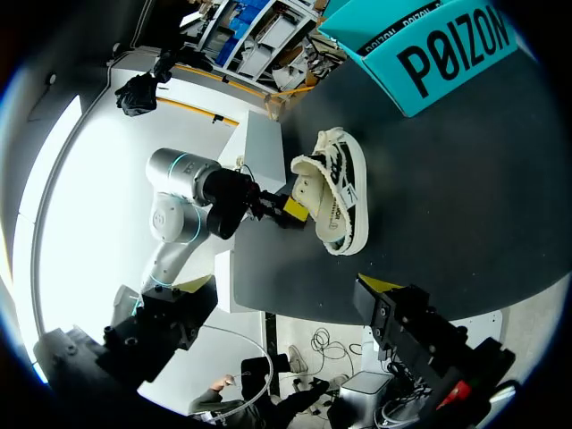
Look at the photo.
1. Is the shoe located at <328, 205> too wide to fit in a gripper that opens to 23 centimetres? Return a boolean.
false
2. Could you work out how the shoe located at <328, 205> must move to reach the white printed label located at <349, 192>, in terms of the camera's left/right, up/down and forward/back? In cm, please.
2.8 to the right, then 1.9 up, then 3.2 back
